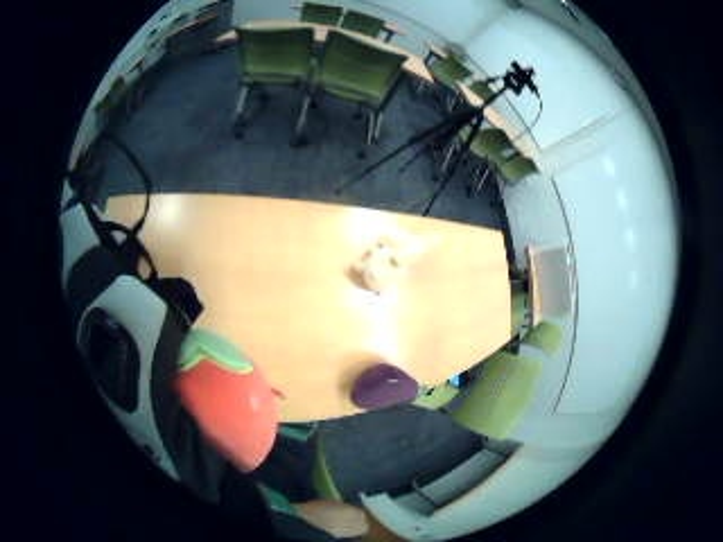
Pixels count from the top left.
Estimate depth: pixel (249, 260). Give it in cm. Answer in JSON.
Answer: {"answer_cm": 27.4}
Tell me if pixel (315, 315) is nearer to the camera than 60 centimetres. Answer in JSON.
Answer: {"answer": true}
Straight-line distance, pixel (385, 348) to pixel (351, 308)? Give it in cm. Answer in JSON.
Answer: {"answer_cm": 12.3}
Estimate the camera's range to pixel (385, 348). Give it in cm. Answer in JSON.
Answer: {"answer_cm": 35.0}
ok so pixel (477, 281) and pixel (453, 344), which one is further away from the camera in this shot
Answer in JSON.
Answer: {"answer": "pixel (477, 281)"}
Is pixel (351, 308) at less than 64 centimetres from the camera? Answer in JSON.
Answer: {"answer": true}
